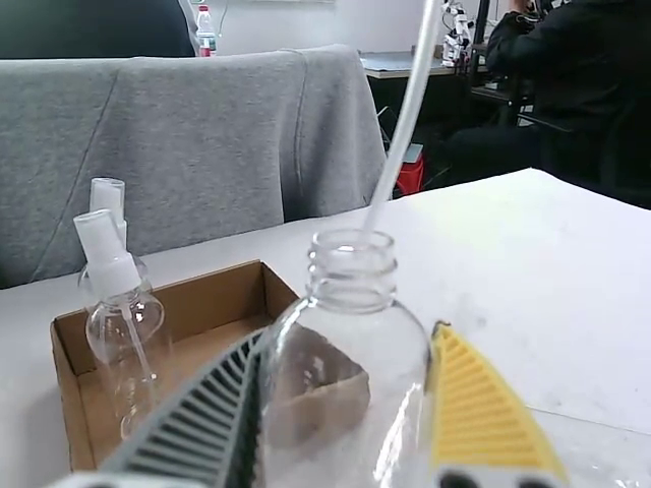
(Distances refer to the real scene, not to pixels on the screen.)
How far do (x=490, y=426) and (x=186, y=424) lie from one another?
0.179ft

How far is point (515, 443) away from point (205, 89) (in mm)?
438

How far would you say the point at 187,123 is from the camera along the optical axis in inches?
18.03

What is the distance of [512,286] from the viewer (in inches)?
16.00

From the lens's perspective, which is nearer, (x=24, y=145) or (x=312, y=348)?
(x=312, y=348)

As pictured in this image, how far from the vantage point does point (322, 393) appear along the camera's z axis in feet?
0.32

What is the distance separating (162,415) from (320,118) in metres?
0.48

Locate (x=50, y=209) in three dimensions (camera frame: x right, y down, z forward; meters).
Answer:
(-0.248, -0.027, 0.433)

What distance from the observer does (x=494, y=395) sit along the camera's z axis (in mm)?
88

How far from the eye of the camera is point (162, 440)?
0.08 meters

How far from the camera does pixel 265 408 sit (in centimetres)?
10.0

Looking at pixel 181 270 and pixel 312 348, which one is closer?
pixel 312 348

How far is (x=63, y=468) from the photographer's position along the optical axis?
0.871 feet

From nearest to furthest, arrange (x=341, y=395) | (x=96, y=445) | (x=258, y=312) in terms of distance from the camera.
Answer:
(x=341, y=395) → (x=96, y=445) → (x=258, y=312)

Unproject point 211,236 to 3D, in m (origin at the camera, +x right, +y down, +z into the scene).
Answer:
(-0.120, -0.003, 0.523)

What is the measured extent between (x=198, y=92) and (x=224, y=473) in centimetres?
42.6

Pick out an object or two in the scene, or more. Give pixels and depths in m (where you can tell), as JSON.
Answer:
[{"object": "dip tube", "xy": [405, 113]}, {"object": "open bottle", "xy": [346, 346], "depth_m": 0.100}]

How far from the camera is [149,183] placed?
46.7 cm
